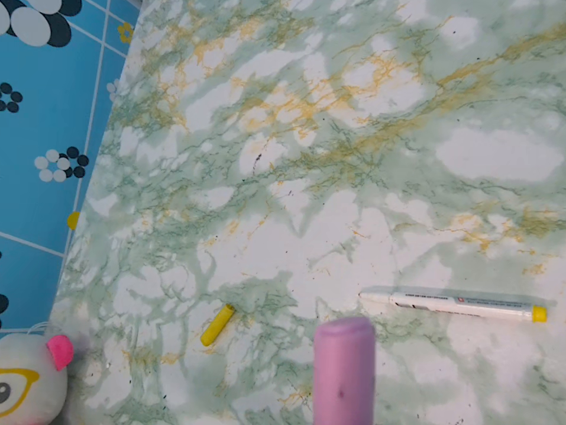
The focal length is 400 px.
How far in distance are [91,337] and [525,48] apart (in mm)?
524

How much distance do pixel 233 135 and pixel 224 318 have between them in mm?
181

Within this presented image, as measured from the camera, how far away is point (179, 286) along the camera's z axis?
0.429 m

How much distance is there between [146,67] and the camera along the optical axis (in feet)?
1.919

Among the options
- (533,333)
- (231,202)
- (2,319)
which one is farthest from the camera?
(2,319)

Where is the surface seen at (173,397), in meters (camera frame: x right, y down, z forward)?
(-0.104, 0.169, 0.393)

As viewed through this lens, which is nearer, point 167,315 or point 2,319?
point 167,315

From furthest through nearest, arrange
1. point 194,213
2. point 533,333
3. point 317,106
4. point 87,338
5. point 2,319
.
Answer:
1. point 2,319
2. point 87,338
3. point 194,213
4. point 317,106
5. point 533,333

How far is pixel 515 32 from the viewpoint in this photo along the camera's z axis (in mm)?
284

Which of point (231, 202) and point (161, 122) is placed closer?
point (231, 202)

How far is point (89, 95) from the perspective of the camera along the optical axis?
652 mm

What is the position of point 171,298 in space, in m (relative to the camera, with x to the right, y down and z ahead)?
(-0.115, 0.086, 0.432)

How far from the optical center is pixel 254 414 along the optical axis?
1.092ft

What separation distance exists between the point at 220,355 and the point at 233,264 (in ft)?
0.262

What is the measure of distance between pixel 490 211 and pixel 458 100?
0.088 metres

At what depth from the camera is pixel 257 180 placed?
400 millimetres

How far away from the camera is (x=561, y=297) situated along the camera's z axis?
0.225 m

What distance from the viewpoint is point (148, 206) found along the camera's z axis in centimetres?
49.7

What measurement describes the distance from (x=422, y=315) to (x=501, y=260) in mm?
64

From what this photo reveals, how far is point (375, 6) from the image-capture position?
0.368 metres

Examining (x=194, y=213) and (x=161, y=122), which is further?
(x=161, y=122)

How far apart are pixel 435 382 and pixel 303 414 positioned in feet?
0.357

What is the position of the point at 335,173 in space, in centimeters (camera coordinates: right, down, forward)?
(4.9, -3.2, 34.7)
